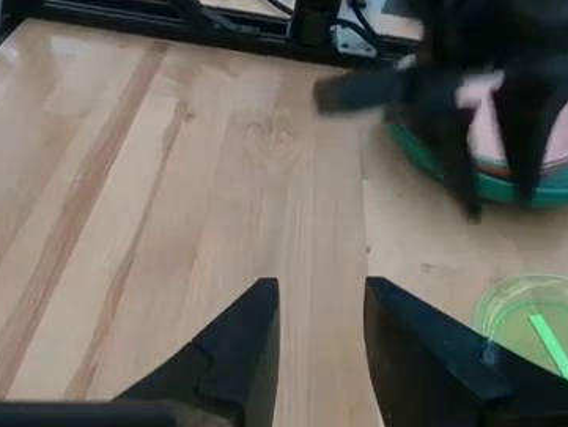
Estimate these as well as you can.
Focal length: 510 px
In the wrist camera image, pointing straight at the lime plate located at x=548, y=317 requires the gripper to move down.
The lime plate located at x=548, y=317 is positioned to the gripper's right.
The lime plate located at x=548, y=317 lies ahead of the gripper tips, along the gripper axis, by 256 millimetres.
